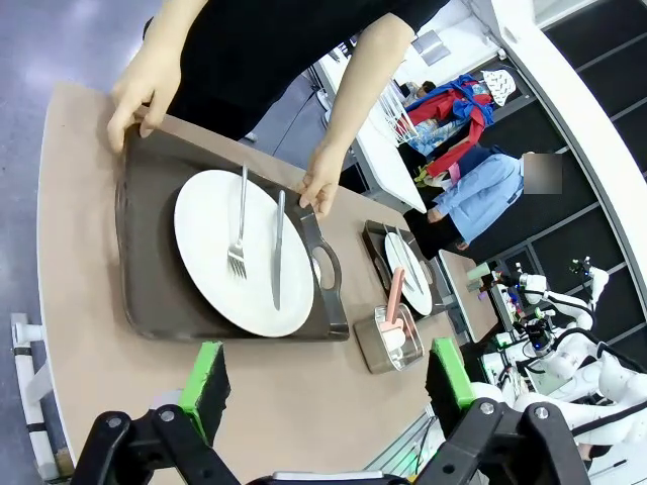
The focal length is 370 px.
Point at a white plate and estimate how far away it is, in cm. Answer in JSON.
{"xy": [207, 206], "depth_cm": 48.4}
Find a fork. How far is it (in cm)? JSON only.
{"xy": [235, 253], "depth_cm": 49.7}
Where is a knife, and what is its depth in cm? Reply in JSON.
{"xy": [281, 194], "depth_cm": 63.6}
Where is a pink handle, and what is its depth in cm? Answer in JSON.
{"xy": [398, 290], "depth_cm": 69.7}
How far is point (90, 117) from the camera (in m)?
0.393
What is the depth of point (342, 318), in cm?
64.7
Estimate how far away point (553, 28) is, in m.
3.411
